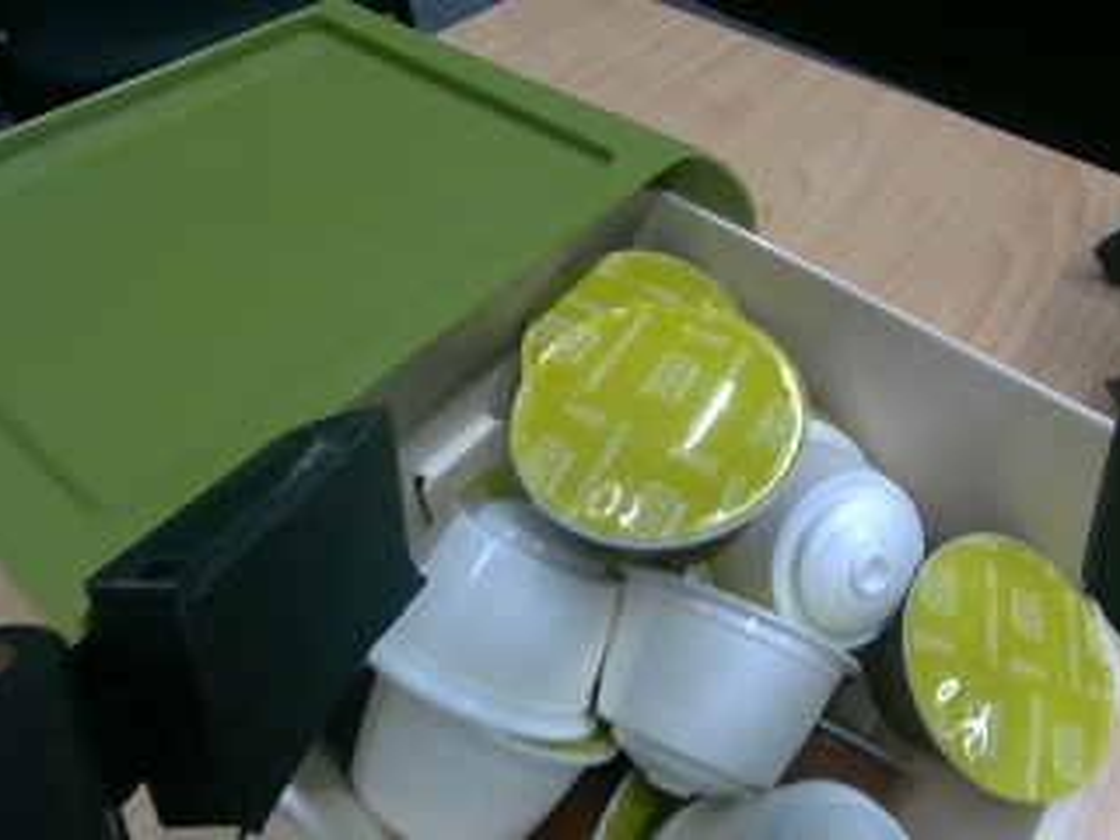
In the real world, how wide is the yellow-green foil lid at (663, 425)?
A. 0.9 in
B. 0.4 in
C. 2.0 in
C.
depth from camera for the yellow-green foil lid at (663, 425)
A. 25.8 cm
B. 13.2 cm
B.
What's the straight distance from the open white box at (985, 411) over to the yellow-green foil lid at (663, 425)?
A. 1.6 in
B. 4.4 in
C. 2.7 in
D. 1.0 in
C.
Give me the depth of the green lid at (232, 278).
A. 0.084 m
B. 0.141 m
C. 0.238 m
B.
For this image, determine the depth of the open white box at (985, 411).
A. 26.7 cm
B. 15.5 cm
B.
